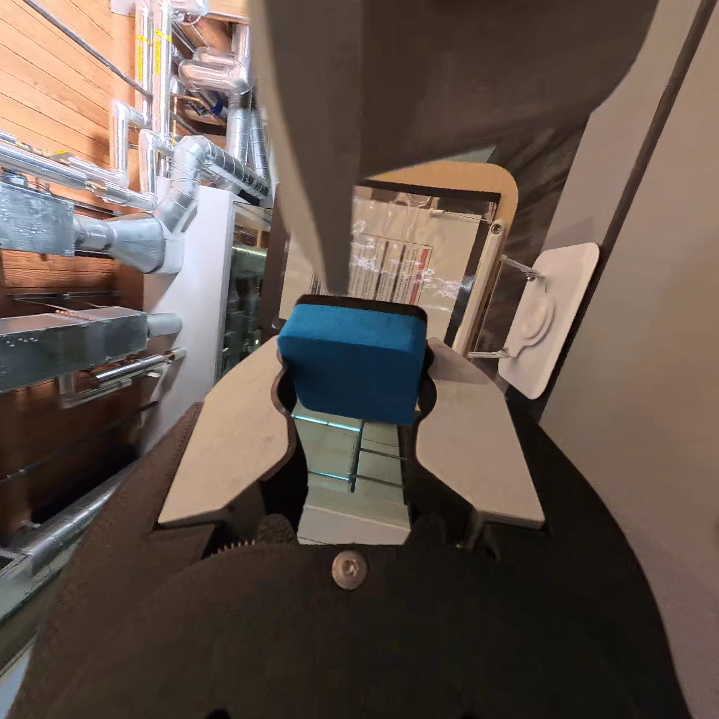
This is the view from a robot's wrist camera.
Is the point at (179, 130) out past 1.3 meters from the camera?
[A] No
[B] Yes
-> B
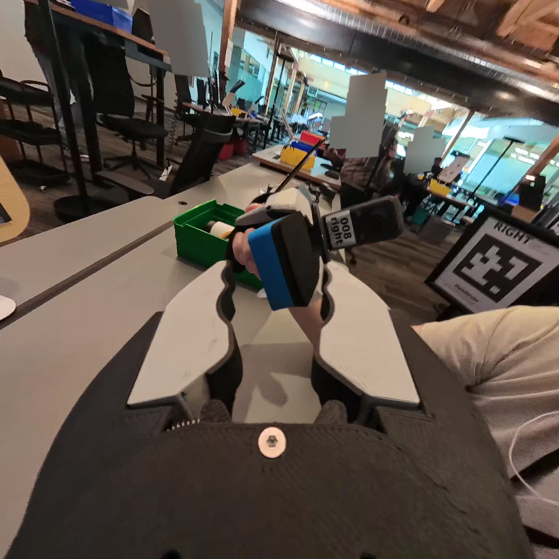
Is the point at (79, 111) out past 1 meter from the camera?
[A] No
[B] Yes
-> B
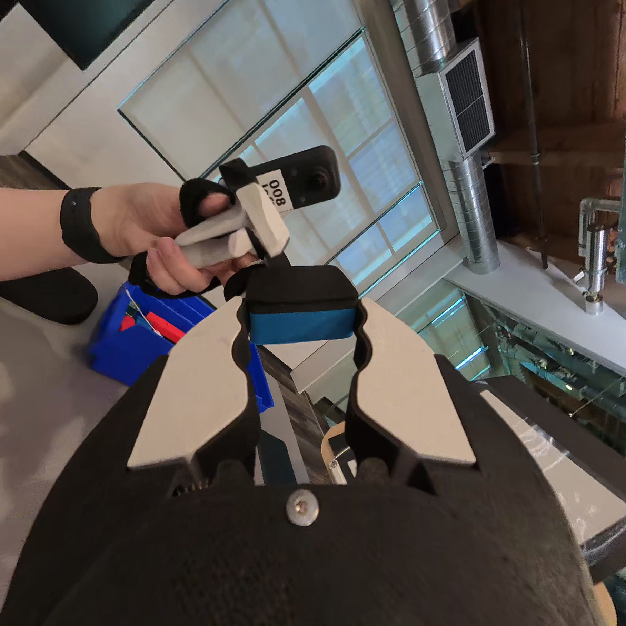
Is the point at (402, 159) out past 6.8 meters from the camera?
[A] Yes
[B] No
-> B
